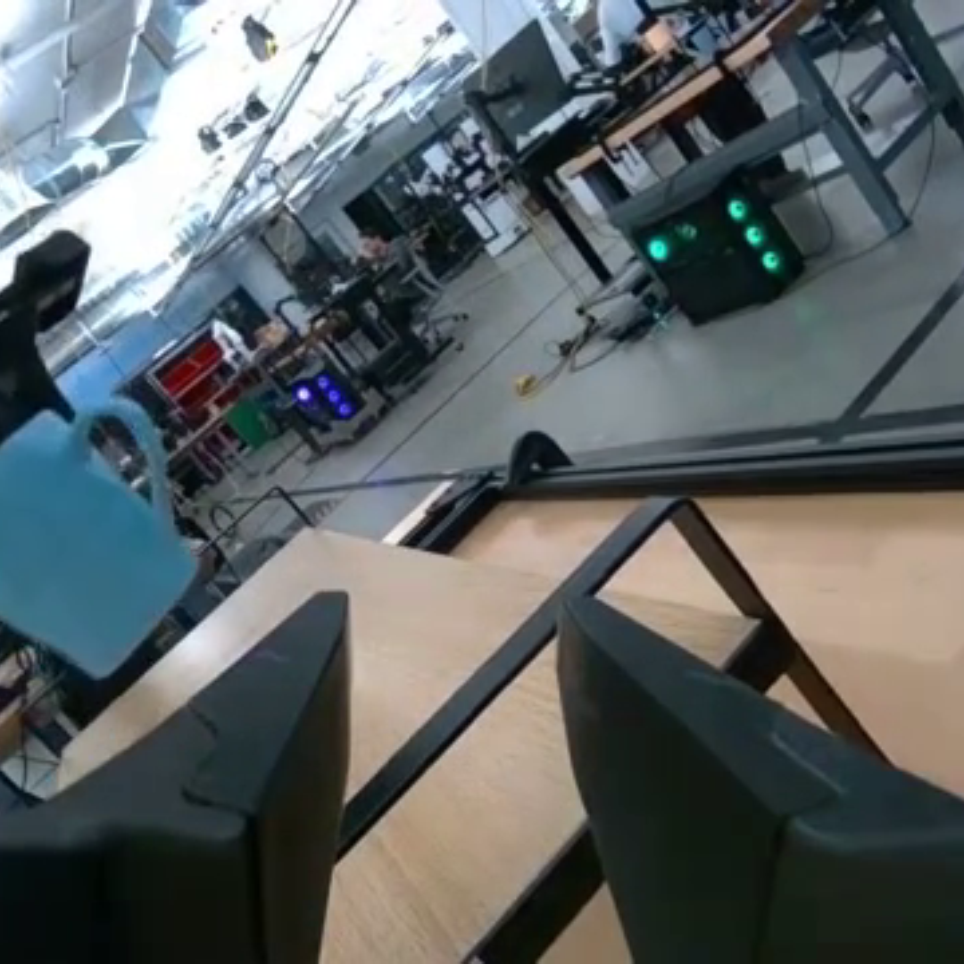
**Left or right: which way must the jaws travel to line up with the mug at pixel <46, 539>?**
Left.

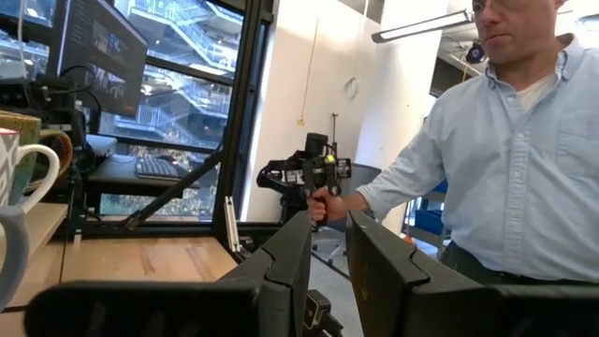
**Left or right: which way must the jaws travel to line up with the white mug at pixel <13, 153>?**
Left.

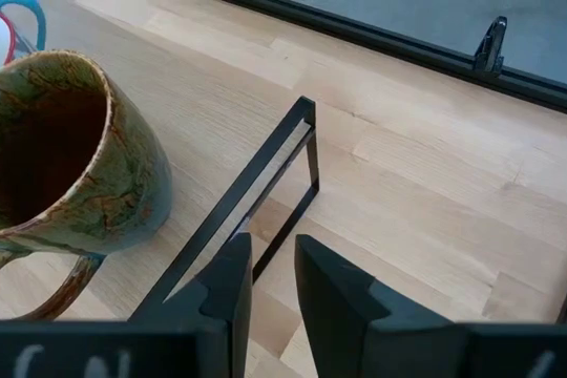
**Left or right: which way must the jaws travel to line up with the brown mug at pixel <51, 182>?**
Left.

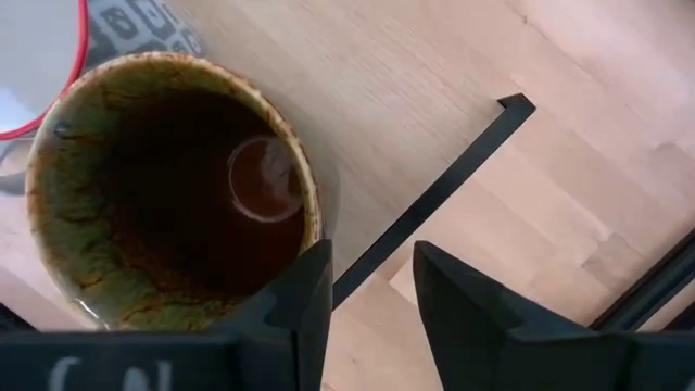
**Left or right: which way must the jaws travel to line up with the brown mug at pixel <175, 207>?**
Left.

